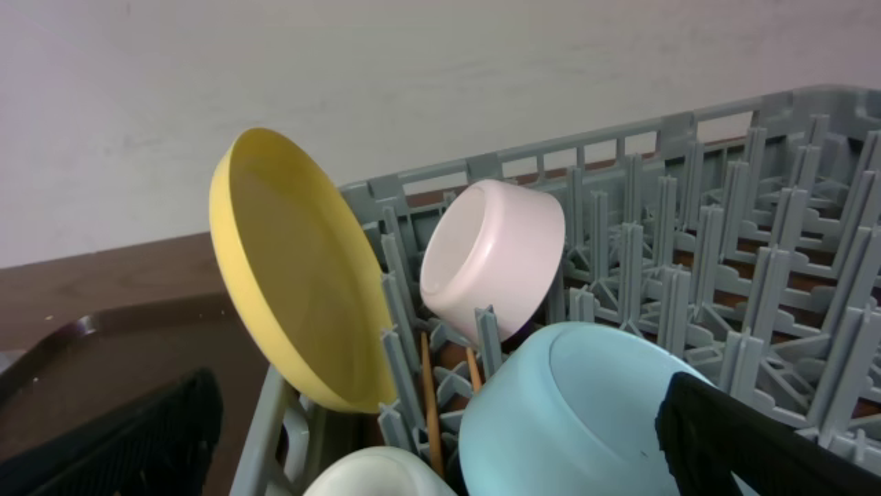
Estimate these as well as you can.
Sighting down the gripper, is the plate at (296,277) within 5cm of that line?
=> no
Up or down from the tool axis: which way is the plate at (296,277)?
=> In the tool frame, the vertical direction toward the plate at (296,277) is down.
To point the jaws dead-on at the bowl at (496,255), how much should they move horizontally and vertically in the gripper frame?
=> To line the gripper up with the bowl at (496,255) in its own frame, it should move 3.4cm right and 4.4cm down.
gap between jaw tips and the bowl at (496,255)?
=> The bowl at (496,255) sits 17.6cm from the gripper's fingertips.
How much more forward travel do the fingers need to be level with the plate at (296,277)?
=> Moving straight along its axis, the tool tip reaches the level of the plate at (296,277) after 16.2cm.
